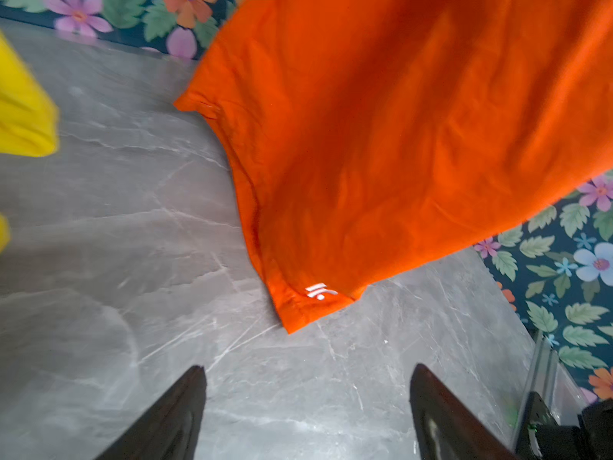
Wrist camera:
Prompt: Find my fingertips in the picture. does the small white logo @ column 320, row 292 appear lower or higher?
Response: higher

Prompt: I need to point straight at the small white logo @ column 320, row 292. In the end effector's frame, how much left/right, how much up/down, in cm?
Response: right by 1.2 cm and down by 9.1 cm

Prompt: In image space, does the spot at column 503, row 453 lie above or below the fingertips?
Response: below

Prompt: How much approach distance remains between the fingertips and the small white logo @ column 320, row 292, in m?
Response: 0.159 m

